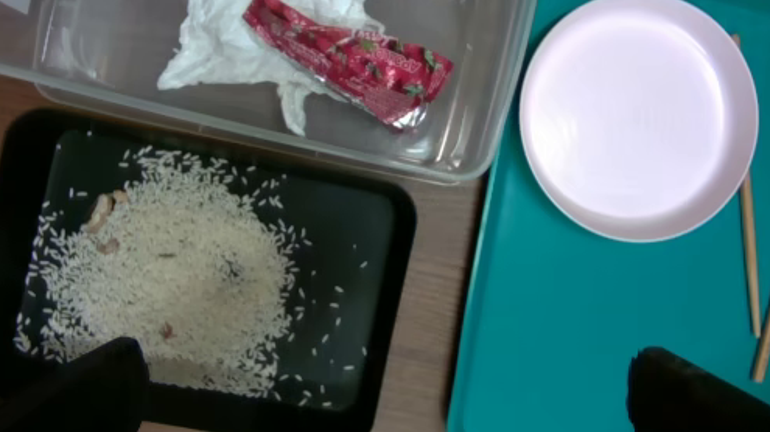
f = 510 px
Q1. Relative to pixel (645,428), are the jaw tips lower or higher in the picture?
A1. The jaw tips are higher in the picture.

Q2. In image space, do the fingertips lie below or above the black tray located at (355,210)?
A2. The fingertips appear below the black tray located at (355,210) in the photo.

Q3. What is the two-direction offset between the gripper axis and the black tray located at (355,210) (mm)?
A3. Shift 26mm left and 108mm down.

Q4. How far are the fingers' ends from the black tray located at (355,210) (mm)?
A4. I'd put it at 282mm.

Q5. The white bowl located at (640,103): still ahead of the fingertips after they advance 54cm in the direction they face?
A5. no

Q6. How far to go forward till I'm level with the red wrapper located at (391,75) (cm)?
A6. The red wrapper located at (391,75) is 26.6cm ahead.

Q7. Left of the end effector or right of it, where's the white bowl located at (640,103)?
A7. My answer: right.

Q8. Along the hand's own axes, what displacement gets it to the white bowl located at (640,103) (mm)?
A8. It's 194mm right, 40mm down and 310mm forward in the gripper's frame.

